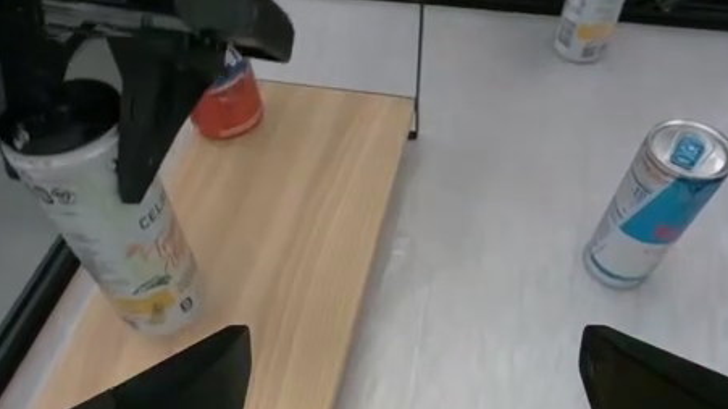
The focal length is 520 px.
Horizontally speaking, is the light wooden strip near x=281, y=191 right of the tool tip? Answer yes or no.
no
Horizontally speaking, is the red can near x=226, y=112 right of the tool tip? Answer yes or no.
no
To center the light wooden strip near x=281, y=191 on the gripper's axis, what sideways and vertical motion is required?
left: 7.8 cm, then down: 4.2 cm
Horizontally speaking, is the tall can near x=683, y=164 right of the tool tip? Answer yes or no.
yes
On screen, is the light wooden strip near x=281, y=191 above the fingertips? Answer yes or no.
yes
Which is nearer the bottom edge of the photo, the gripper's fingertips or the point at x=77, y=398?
the point at x=77, y=398
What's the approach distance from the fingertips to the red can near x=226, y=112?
35.2 cm
